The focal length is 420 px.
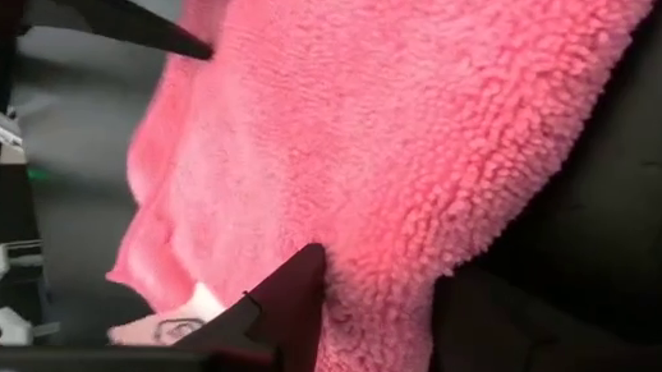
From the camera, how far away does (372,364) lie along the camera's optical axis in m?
0.102

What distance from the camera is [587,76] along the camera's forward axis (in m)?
0.080

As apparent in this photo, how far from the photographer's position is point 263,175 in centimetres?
13.9

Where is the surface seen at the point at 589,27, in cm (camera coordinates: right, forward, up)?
(4.9, 7.7, 3.0)

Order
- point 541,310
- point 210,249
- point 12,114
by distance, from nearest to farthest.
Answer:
1. point 541,310
2. point 210,249
3. point 12,114

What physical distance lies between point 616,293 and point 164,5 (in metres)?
0.223

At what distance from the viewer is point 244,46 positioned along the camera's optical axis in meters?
0.147

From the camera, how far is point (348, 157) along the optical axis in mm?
113

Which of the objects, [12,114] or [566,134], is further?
[12,114]

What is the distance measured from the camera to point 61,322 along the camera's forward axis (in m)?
0.356

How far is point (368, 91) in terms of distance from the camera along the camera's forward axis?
110mm

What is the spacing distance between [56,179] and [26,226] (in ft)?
7.124

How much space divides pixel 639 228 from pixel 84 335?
36.1cm

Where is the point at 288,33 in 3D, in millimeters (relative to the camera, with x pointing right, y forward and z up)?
(-13, 130, 48)

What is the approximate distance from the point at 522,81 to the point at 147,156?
6.70 inches

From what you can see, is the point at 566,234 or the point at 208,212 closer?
the point at 566,234

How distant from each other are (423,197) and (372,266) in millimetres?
21

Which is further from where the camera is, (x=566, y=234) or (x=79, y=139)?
(x=79, y=139)

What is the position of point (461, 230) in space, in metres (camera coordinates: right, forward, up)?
(0.029, 0.091, -0.010)

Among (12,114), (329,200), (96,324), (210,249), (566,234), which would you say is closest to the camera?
(566,234)

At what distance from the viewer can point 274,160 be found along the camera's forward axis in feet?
0.446

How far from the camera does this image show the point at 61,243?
0.351 metres

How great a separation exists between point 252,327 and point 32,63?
0.472m
